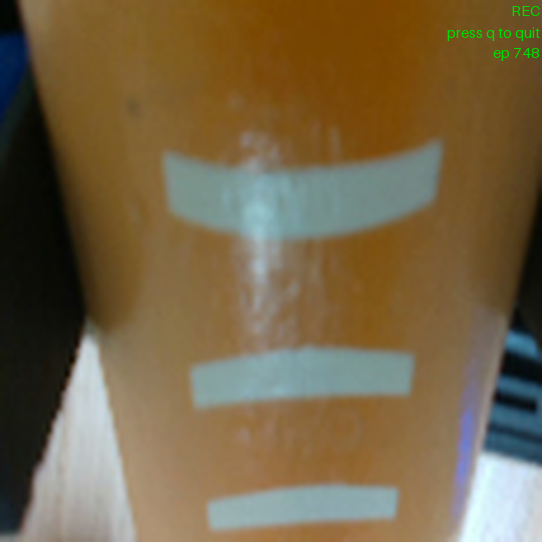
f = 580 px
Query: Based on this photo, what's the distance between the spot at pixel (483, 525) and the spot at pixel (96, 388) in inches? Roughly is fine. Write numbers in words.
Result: Nine inches.
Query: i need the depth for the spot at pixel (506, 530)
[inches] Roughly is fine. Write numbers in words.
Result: Thirteen inches.
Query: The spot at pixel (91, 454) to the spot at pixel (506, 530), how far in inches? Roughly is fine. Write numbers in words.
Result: Ten inches.
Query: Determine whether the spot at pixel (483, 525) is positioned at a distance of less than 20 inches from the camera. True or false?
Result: True.
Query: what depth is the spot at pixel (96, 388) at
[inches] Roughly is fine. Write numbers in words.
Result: Thirteen inches.
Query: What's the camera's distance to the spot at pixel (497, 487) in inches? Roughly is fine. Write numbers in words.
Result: Thirteen inches.
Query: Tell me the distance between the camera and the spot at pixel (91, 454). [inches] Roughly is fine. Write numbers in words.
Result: Fourteen inches.
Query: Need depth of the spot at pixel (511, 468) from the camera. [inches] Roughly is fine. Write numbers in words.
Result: Thirteen inches.
